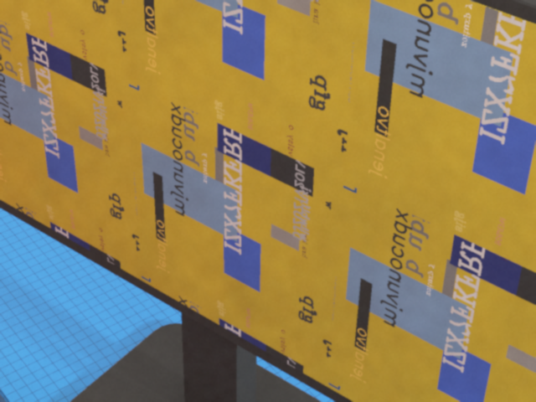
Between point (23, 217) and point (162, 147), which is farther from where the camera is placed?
point (23, 217)

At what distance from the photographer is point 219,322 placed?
34.32 inches

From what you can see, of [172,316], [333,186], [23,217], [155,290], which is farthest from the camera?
[172,316]

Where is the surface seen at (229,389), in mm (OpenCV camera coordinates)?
(-31, 148, 929)

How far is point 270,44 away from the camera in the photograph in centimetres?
69.2

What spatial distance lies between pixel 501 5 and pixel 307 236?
23.3 cm

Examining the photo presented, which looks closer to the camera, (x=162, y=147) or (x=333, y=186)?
(x=333, y=186)

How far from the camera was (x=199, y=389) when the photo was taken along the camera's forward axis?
957mm

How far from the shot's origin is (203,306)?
87.5 cm

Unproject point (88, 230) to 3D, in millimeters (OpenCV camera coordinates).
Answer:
(-140, 23, 921)

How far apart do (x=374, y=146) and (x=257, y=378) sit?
15.24 inches

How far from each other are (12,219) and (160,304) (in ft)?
0.643

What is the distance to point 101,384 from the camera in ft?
3.302

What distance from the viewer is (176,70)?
758mm

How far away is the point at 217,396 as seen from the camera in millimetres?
945

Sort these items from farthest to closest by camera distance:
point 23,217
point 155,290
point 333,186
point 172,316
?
point 172,316
point 23,217
point 155,290
point 333,186

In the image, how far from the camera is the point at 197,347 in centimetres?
92.7

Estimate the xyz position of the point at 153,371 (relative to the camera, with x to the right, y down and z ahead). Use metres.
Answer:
(-0.098, 0.147, 1.020)

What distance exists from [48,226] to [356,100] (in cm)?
37.2

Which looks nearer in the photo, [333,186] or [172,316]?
[333,186]

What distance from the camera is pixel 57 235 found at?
95.5 centimetres

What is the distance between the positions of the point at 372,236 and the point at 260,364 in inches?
13.77

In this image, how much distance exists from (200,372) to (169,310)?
15.8 centimetres
